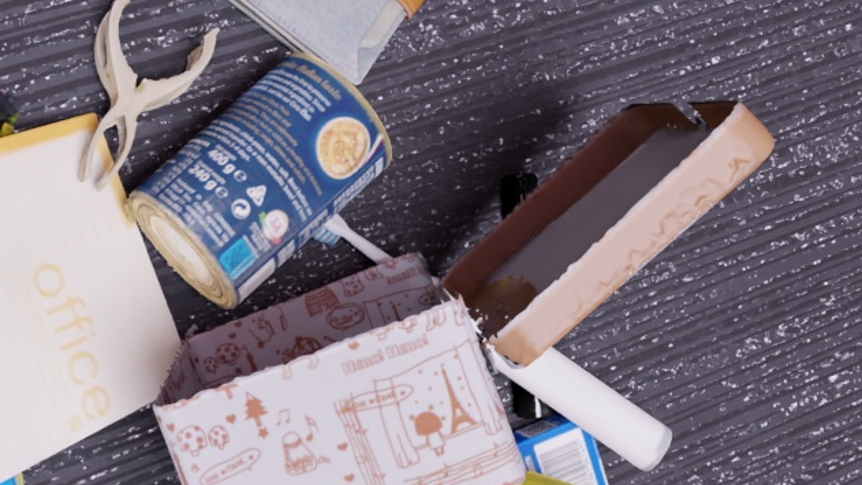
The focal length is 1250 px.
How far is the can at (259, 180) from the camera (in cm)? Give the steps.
Edges: (174, 271), (368, 101)
Physical span ≈ 12.5 cm
Apparent span = √((368 − 174)² + (271 − 101)²) = 258 px
Distance from the camera = focal length × physical span / apparent span = 1250 × 12.5 / 258 = 60.6 cm
